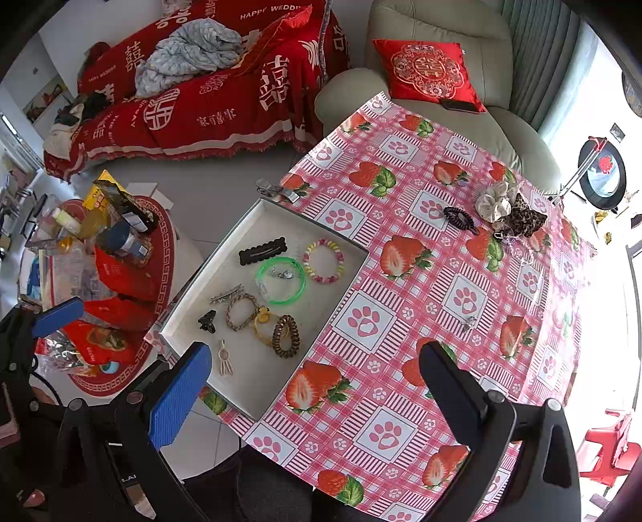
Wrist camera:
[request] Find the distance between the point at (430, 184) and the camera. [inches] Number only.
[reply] 17.3
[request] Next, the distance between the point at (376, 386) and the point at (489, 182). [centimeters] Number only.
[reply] 50.2
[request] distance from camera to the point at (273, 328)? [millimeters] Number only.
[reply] 357
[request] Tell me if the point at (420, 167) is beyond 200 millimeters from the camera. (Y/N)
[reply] Y
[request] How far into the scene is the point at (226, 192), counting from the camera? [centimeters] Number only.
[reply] 114.7
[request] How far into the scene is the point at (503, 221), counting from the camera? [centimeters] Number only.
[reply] 39.7
